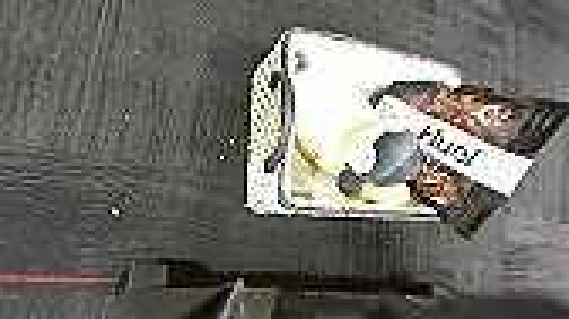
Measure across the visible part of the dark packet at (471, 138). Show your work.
Actual size ≈ 26.9 cm
Edges: (398, 85), (521, 174)
Apparent size = √((521 − 398)² + (174 − 85)²) = 152 px
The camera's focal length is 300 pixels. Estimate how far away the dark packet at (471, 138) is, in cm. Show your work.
Depth = focal length × actual size ÷ apparent size = 300 × 26.9 ÷ 152 = 53.1 cm
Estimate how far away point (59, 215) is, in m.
0.471
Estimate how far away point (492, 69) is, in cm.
91.4
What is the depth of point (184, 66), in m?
0.569
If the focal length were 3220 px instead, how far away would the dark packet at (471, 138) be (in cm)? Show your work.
Depth = focal length × actual size ÷ apparent size = 3220 × 26.9 ÷ 152 = 569.9 cm
